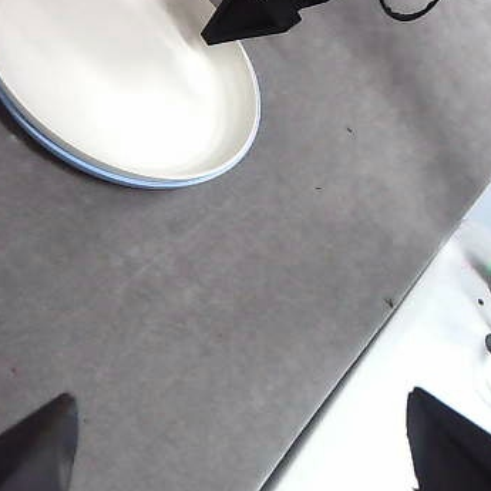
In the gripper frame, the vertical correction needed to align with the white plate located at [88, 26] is 6.1 cm up.
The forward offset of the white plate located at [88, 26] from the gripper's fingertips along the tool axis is 39.8 cm.
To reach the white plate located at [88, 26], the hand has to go left.
